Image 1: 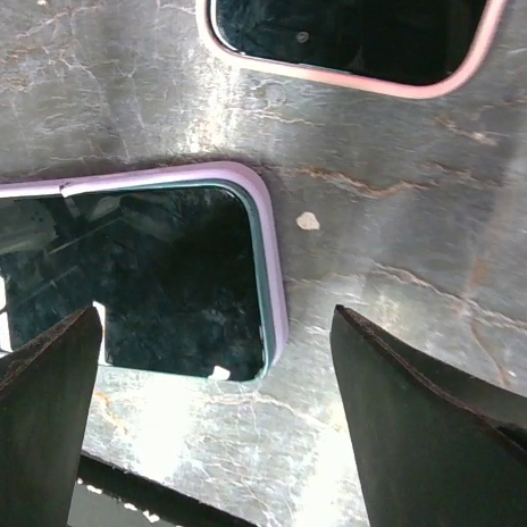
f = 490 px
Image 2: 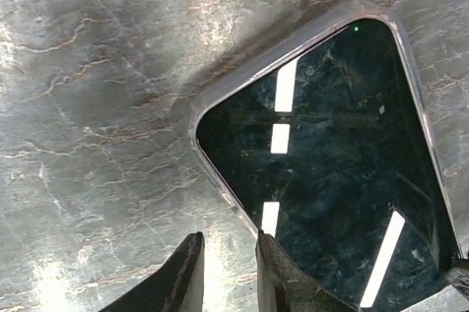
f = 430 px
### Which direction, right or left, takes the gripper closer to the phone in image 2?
right

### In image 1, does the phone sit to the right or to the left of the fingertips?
left

